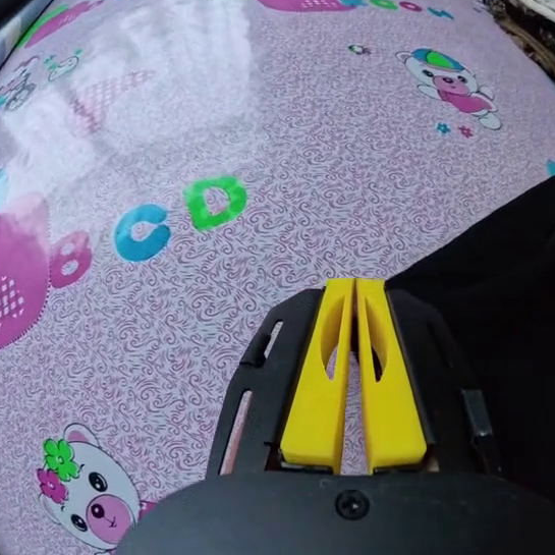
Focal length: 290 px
Input: Locate the pink patterned bed with one point. Write none for anything that's not in the picture.
Output: [179, 124]
Input: what depth is point [270, 72] at
Reply in plain English.
Output: Looks like 25 centimetres.
